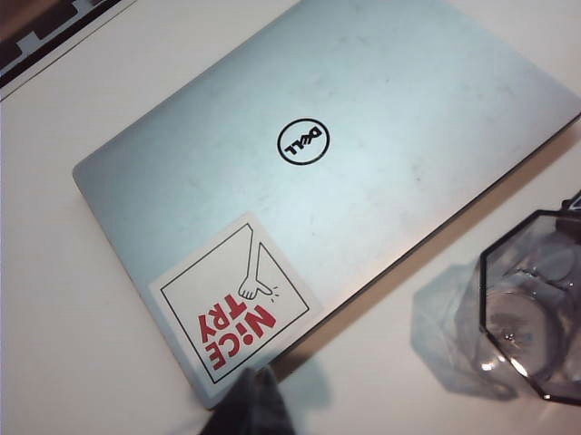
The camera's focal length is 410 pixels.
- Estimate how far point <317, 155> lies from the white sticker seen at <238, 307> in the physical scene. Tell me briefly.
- That's roughly 4.8 in.
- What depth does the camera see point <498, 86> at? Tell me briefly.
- Somewhere near 11.7 in.
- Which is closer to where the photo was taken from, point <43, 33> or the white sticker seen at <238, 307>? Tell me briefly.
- The closer one is the white sticker seen at <238, 307>.
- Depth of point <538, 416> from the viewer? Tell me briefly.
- About 9.5 in from the camera.
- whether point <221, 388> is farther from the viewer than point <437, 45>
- No.
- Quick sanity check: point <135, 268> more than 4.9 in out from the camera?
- Yes.
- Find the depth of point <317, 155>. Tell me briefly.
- About 12.0 in.
